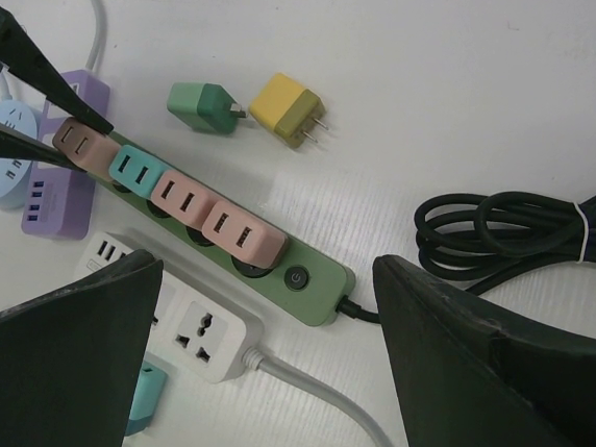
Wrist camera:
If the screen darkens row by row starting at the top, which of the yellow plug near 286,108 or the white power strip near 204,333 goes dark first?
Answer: the yellow plug
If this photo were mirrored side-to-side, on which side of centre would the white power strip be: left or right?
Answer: right
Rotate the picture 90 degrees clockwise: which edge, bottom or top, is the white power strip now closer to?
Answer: top
